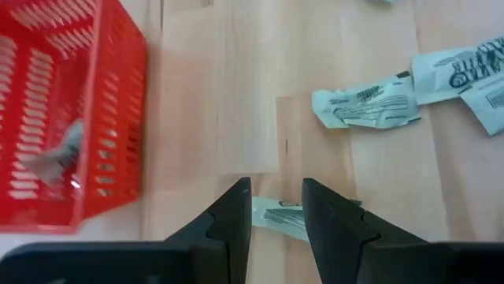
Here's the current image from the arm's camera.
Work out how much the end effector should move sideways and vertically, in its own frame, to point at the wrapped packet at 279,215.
0.5 cm to the right / 3.6 cm down

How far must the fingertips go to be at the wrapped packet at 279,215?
4.9 cm

